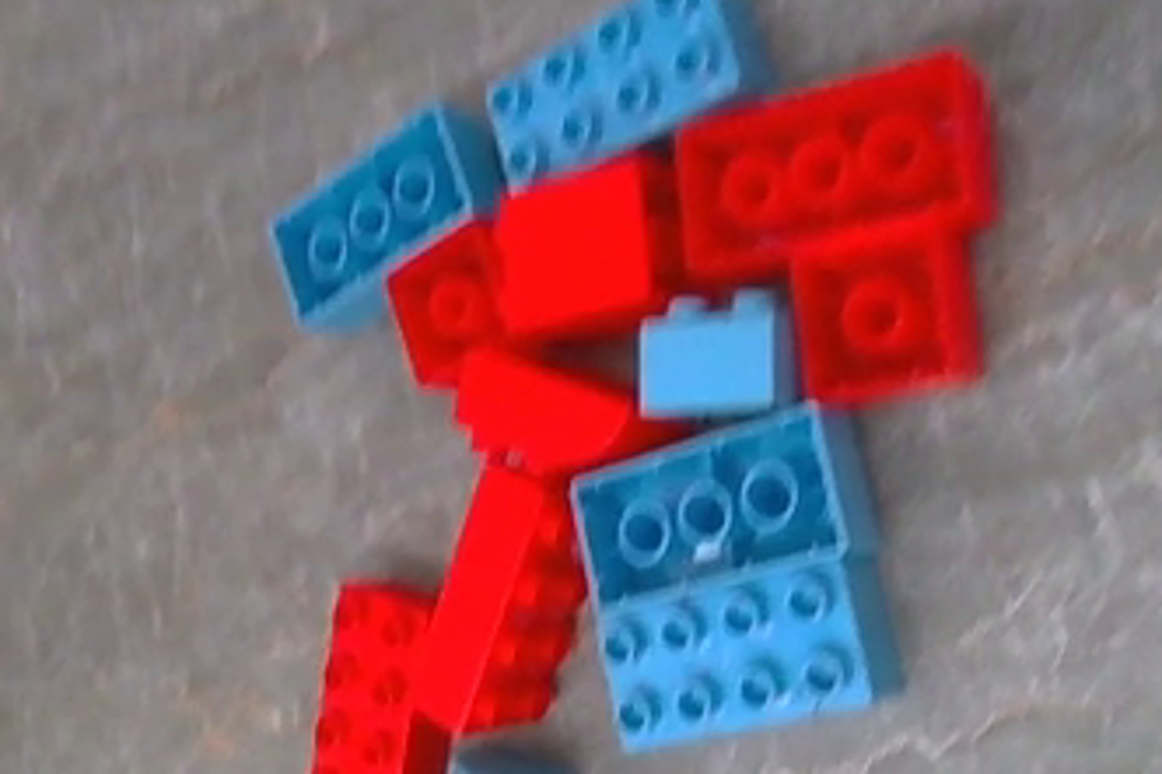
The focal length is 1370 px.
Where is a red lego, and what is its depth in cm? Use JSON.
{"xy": [883, 145], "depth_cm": 27.8}
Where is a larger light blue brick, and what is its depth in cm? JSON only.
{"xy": [775, 488], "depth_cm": 29.6}
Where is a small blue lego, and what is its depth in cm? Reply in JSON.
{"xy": [425, 180], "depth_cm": 34.5}
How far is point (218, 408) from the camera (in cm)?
41.4
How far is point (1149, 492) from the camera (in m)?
0.272
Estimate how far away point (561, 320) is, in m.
0.308
